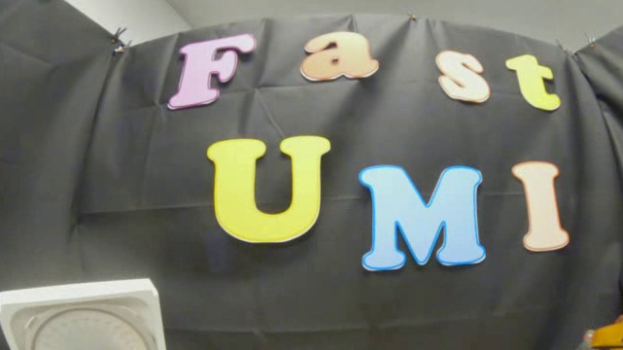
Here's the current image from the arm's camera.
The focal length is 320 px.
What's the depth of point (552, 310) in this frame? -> Looks like 0.68 meters.
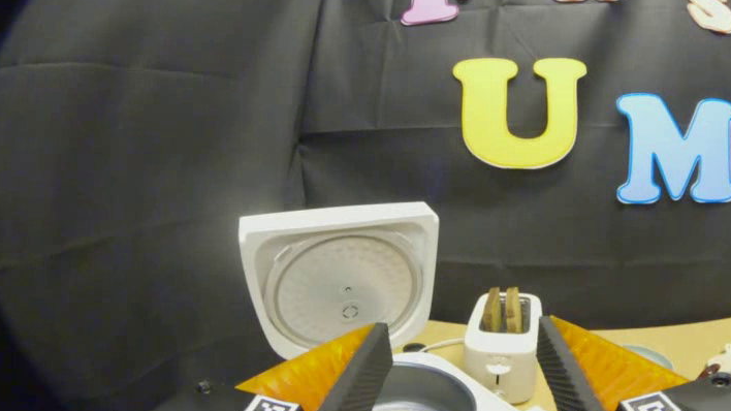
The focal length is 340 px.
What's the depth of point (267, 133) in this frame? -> Looks like 0.95 meters.
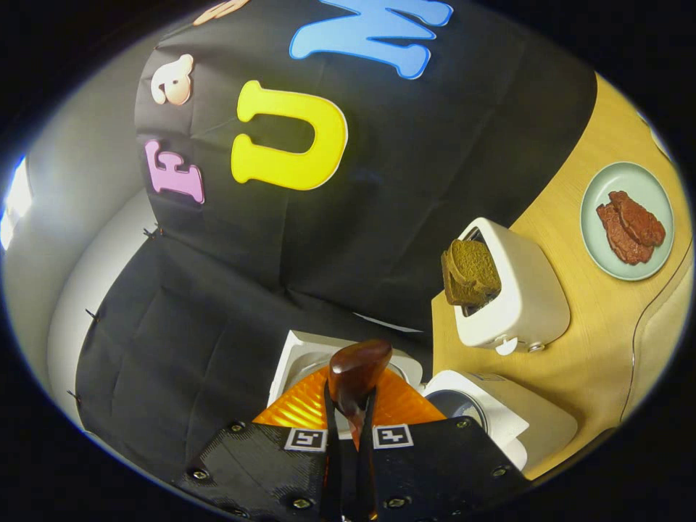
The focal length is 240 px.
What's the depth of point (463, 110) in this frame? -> Looks like 0.31 meters.
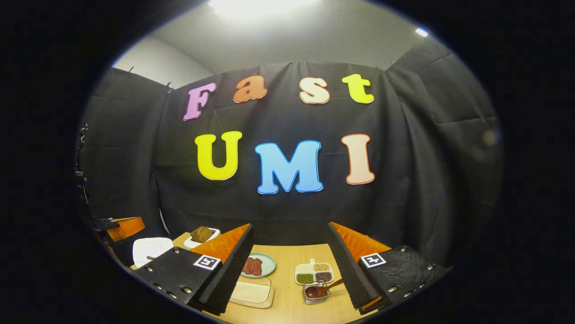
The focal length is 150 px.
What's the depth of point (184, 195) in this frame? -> Looks like 0.72 meters.
